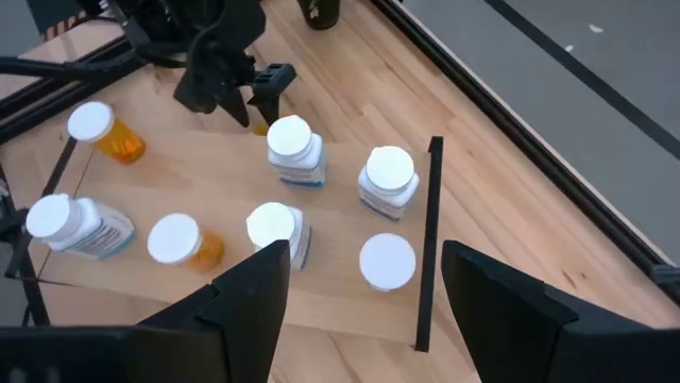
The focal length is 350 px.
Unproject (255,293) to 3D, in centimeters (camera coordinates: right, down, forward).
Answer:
(-1.7, 2.1, 7.3)

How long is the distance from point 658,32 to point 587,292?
1805 mm

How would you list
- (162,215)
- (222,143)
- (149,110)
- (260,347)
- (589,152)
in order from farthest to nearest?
(589,152) > (149,110) > (222,143) > (162,215) > (260,347)

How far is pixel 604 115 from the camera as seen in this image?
144.9 cm

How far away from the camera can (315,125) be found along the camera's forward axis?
57.3 cm

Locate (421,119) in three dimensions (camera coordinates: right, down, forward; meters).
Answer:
(0.136, -0.119, 0.560)

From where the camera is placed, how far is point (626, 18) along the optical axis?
63.07 inches

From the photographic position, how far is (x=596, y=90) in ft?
4.89

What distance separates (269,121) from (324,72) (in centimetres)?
16.5

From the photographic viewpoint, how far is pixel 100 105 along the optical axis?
0.35 metres

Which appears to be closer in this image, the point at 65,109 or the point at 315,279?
the point at 315,279

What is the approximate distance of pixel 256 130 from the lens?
0.57 meters

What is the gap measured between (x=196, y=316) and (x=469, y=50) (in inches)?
72.06

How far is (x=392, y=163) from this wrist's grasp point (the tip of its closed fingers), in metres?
0.19

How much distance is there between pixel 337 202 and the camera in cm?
36.7

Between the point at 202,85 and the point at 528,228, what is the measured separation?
0.47m

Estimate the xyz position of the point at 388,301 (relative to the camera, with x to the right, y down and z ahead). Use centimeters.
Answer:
(4.8, 10.3, 32.8)

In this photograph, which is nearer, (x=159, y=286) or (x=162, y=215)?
(x=159, y=286)

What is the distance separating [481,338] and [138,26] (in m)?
0.76

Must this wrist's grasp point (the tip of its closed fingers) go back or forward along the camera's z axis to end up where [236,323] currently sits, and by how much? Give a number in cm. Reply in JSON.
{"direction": "back", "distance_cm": 4.5}

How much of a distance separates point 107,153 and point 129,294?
15.6cm

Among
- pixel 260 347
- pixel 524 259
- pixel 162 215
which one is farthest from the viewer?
pixel 524 259

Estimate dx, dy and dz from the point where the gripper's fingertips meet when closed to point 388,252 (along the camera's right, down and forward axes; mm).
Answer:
(31, 30, 170)

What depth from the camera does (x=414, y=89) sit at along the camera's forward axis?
0.58m

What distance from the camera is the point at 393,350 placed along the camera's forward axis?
1.463 ft

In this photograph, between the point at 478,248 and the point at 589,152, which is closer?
the point at 478,248

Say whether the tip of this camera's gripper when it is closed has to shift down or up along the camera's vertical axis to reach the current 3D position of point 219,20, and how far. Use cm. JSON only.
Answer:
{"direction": "up", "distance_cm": 19.5}
